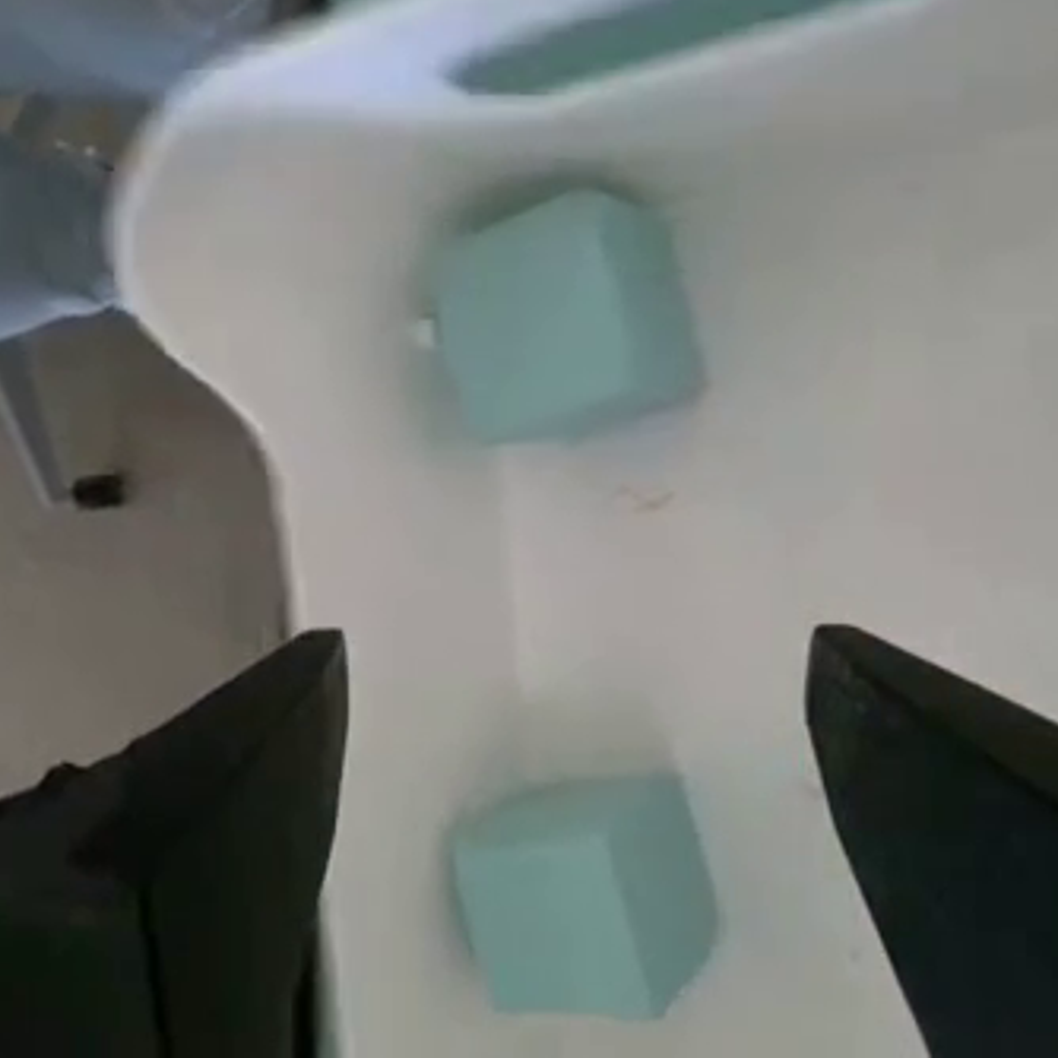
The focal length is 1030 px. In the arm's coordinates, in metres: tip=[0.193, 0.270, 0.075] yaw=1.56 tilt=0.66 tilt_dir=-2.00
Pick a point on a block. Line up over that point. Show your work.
Block: pixel (584, 894)
Where the gripper would land: (794, 568)
Error right in the picture ≈ -0.022 m
Error up in the picture ≈ -0.050 m
Picture right, in the arm's axes = (cos(yaw), sin(yaw)) = (cos(1.56), sin(1.56)) = (0.011, 1.000)
Picture up, in the arm's axes = (-sin(yaw), cos(yaw)) = (-1.000, 0.011)
Move = error right × picture right + error up × picture up = -0.022 × (0.011, 1.000) + (-0.050) × (-1.000, 0.011) = (0.050, -0.023) m
Target = tip + move = (0.193, 0.270) + (0.050, -0.023) = (0.243, 0.247) m
Length of the move = √(0.050² + (-0.023)²) = 0.055 m
Lined up to begin with (within 0.02 m)? 0.055 ≥ 0.02, so no
